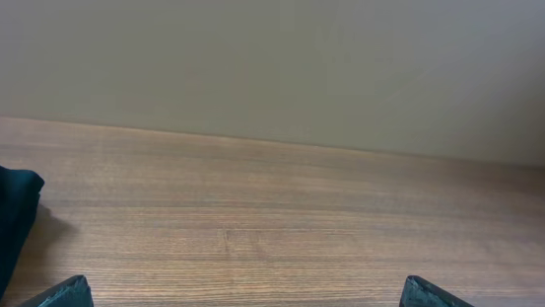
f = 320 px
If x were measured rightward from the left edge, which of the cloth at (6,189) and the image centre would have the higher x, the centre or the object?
the centre
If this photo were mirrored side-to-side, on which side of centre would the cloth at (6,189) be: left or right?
right
